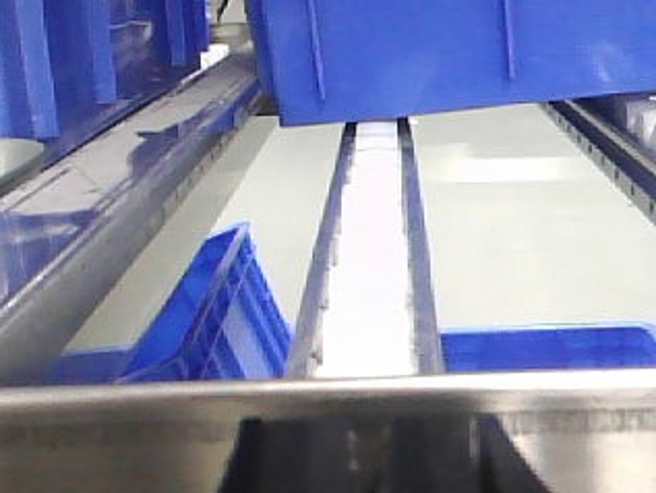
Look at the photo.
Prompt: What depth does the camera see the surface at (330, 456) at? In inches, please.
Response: 3.9in.

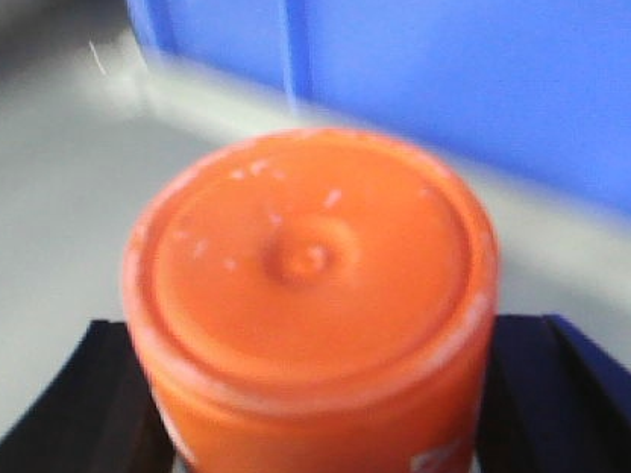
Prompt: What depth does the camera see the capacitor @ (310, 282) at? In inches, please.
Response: 3.2in.

